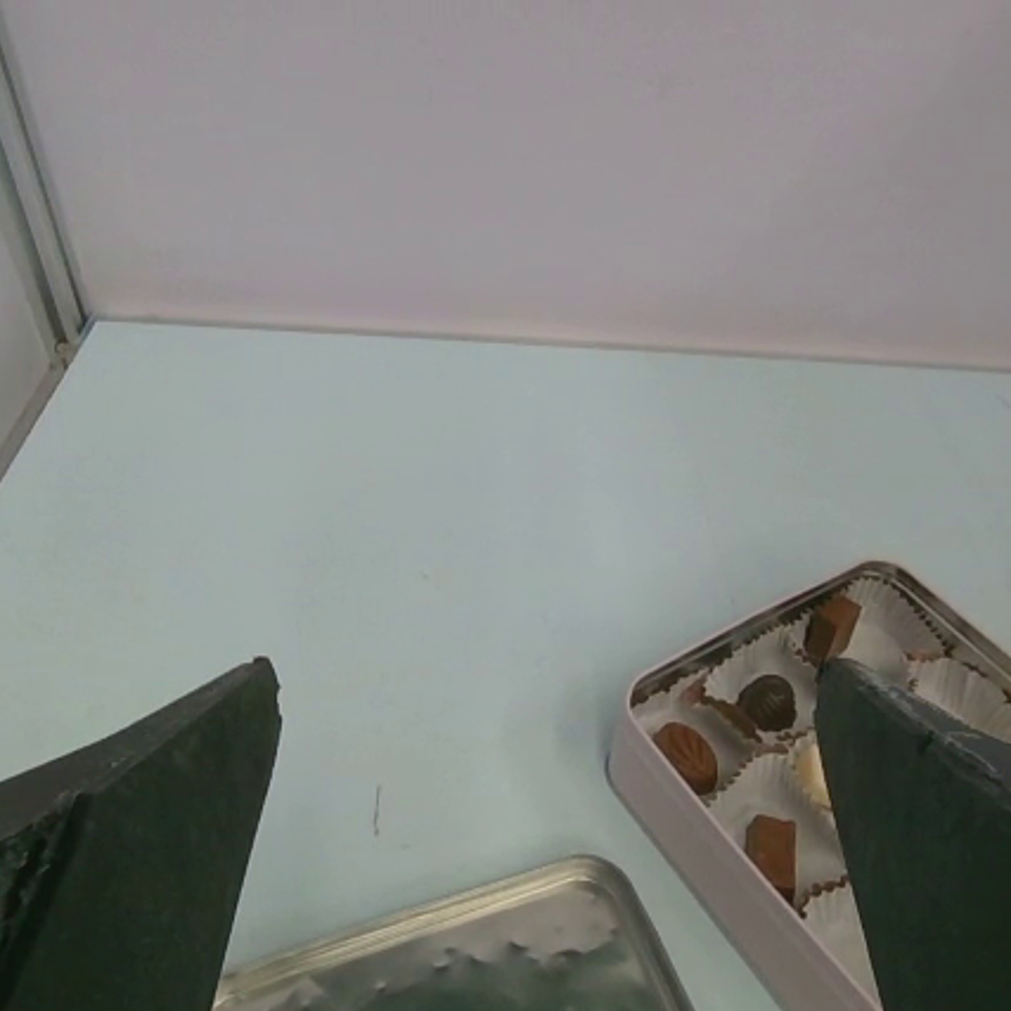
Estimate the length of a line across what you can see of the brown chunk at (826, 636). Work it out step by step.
Physical span: about 3.6 cm
Opposite edges: (816, 661), (844, 596)
Apparent span = sqrt((844 - 816)^2 + (661 - 596)^2) = 71 px
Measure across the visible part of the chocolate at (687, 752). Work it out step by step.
Physical span: about 3.5 cm
Opposite edges: (664, 725), (714, 782)
Apparent span = sqrt((714 - 664)^2 + (782 - 725)^2) = 76 px
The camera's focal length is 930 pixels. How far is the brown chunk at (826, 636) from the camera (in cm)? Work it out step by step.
Distance = focal length * physical span / apparent span = 930 * 3.6 / 71 = 47.2 cm
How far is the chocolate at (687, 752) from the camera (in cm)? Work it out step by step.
Distance = focal length * physical span / apparent span = 930 * 3.5 / 76 = 42.8 cm
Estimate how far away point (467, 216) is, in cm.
63.6
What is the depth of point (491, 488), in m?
0.571
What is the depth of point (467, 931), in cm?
37.7
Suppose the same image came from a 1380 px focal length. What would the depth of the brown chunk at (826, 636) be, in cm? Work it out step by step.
Distance = focal length * physical span / apparent span = 1380 * 3.6 / 71 = 70.0 cm
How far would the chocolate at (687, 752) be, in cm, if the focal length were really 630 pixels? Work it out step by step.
Distance = focal length * physical span / apparent span = 630 * 3.5 / 76 = 29.0 cm
